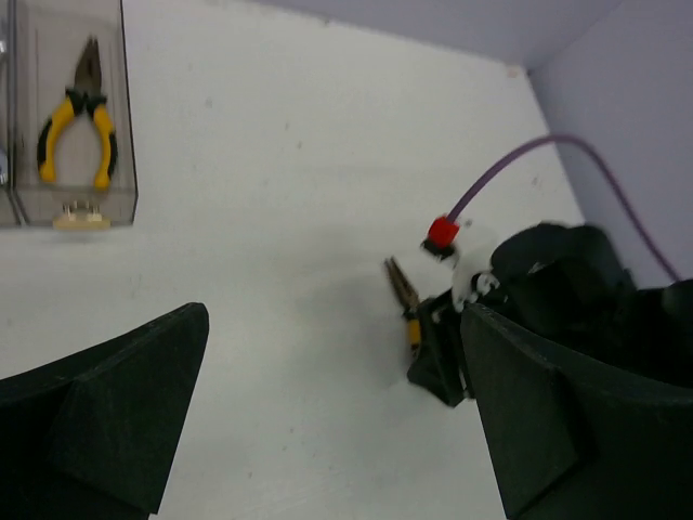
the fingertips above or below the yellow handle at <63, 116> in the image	below
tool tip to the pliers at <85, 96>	37.5 cm
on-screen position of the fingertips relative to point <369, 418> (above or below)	above
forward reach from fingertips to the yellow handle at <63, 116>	25.4 cm
